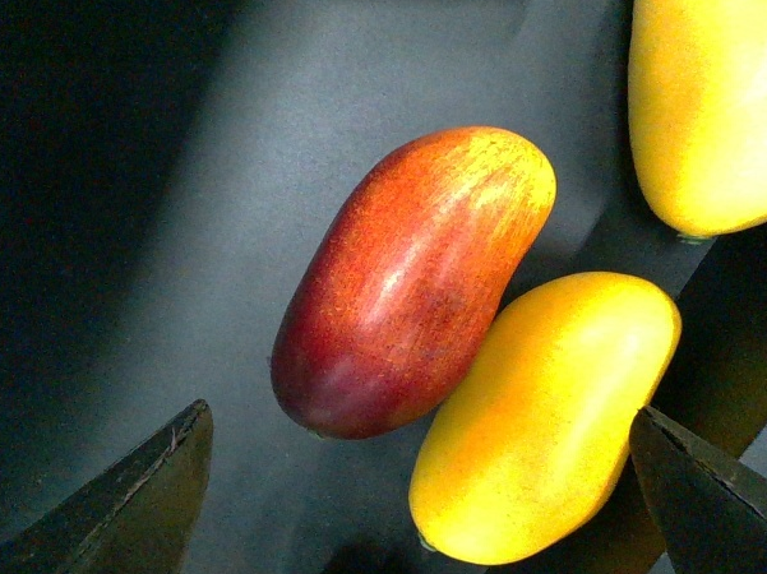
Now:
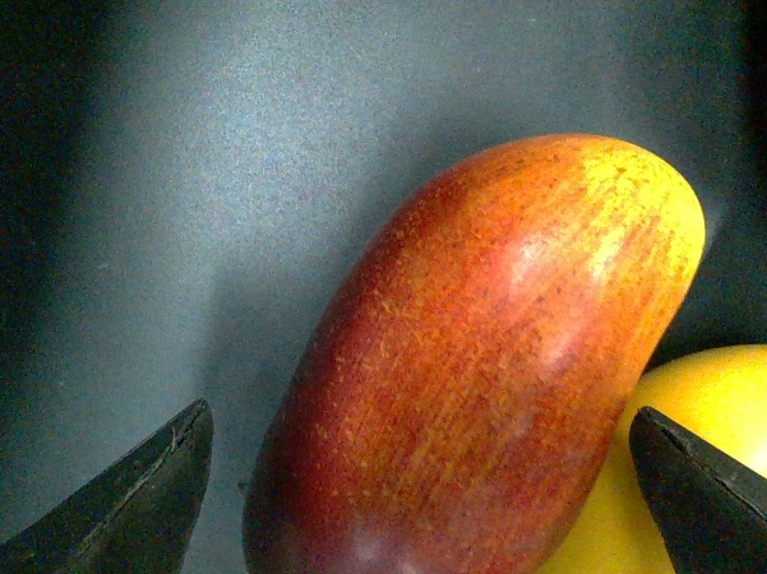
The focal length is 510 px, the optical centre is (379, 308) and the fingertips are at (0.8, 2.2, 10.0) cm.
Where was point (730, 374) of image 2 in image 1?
[575, 284]
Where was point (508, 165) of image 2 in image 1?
[433, 139]
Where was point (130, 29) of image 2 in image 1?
[241, 43]
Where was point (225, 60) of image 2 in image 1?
[292, 73]
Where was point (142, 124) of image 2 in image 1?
[238, 108]
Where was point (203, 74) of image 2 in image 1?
[278, 80]
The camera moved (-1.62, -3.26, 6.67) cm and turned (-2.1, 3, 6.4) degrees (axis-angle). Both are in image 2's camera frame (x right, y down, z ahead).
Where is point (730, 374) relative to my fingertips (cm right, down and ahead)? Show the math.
Match in image 1: (575, 284)
Lens distortion: small
Without the rotation = (575, 284) rotated by (2.1, -3, -6.4) degrees = (541, 246)
Shift in x = 541 - 730 = -189 px
Pixels from centre = 541 - 379 = 162 px
Depth = (focal length * move right - pixels from centre * move ahead) / shift = (510 * (-1.62) - 162 * 6.67) / (-189) = (-826.2 - 1080.54) / (-189) = -1906.74 / (-189) = 10.1 cm
Right of the camera = (x - centre x) * depth / focal length = (730 - 379) * 10.1 / 510 = 7.0 cm
Down from the camera = (y - centre y) * depth / focal length = (374 - 308) * 10.1 / 510 = 1.3 cm
From the fingertips = (right, down, depth) - fingertips = (7.0, 1.3, 10.1) - (0.8, 2.2, 10.0) = (6.2, -0.9, 0.1) cm
Between the fingers? no
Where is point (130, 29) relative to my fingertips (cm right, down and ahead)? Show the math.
Match in image 1: (241, 43)
Lens distortion: small
Without the rotation = (241, 43) rotated by (2.1, -3, -6.4) degrees = (178, 33)
Shift in x = 178 - 130 = 48 px
Pixels from centre = 178 - 379 = -201 px
Depth = (focal length * move right - pixels from centre * move ahead) / shift = (510 * (-1.62) - (-201) * 6.67) / 48 = (-826.2 - (-1340.67)) / 48 = 514.47 / 48 = 10.7 cm
Right of the camera = (x - centre x) * depth / focal length = (130 - 379) * 10.7 / 510 = -5.2 cm
Down from the camera = (y - centre y) * depth / focal length = (29 - 308) * 10.7 / 510 = -5.9 cm
From the fingertips = (right, down, depth) - fingertips = (-5.2, -5.9, 10.7) - (0.8, 2.2, 10.0) = (-6.0, -8.1, 0.7) cm
Between the fingers? no
